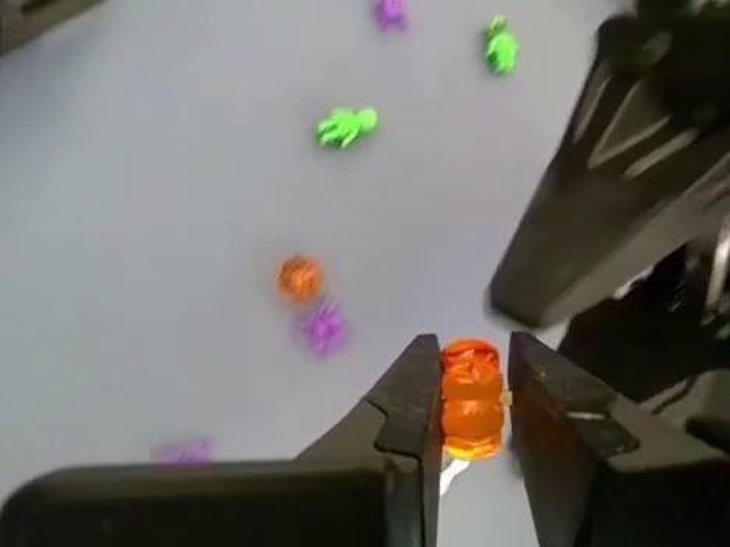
> In the real world, how wide is the purple spider near (325,328)? No need to be exact. Say it as you would aloud.
Two centimetres.
> In the real world, how wide is the small orange decoration near (301,275)? No need to be exact. Say it as you would aloud.
Two centimetres.
> Work out how far the small orange decoration near (301,275) is from the camera's viewpoint. No need to be exact. Say it as you would aloud.
Twenty-seven centimetres.
